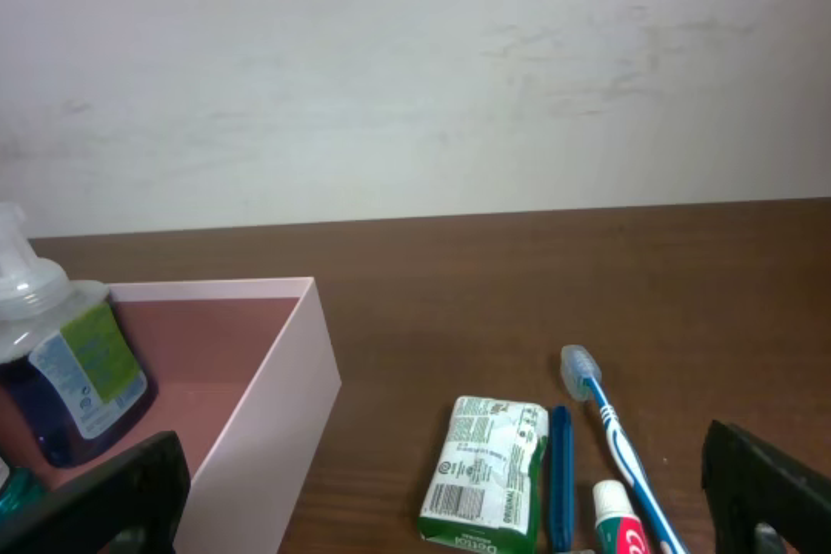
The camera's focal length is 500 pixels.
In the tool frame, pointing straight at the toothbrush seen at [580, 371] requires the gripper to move down.
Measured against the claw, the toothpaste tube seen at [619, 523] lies right.
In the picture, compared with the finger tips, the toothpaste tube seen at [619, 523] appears lower.
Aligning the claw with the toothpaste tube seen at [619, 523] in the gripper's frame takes 8.9cm to the right and 12.8cm down.
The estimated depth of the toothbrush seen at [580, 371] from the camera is 32.4cm.
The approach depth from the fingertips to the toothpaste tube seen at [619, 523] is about 9.0cm.
